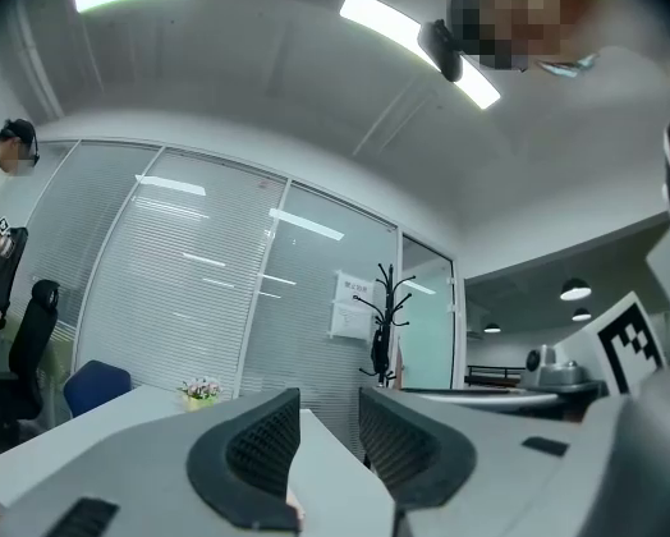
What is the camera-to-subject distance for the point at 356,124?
2.04 metres

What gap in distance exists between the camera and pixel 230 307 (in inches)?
40.38

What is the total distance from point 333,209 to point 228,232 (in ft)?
2.69

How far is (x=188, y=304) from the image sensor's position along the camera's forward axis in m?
0.93

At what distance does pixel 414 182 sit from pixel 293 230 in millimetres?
1662

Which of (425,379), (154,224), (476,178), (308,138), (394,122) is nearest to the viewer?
(154,224)

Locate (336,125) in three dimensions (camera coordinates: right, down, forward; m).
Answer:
(0.031, -1.599, 1.928)

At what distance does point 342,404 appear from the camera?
1103 mm

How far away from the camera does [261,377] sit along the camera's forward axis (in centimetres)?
97.4

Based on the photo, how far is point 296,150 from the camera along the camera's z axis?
1.60 metres

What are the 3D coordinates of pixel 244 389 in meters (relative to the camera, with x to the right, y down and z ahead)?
(-0.520, 0.689, 0.913)

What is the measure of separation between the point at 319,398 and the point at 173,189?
174.1cm

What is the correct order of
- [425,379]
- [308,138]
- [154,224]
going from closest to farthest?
1. [154,224]
2. [425,379]
3. [308,138]

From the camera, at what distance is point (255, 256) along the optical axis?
1.18 m

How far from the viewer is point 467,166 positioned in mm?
2236

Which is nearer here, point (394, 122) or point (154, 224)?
point (154, 224)

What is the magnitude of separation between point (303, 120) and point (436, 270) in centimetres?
210.1

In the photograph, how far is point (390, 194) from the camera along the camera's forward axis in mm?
1897

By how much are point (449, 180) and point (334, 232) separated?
2187 millimetres

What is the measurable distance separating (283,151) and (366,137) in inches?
30.31

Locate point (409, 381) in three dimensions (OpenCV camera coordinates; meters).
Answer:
(0.655, 0.961, 1.431)

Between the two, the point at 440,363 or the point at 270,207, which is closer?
the point at 270,207
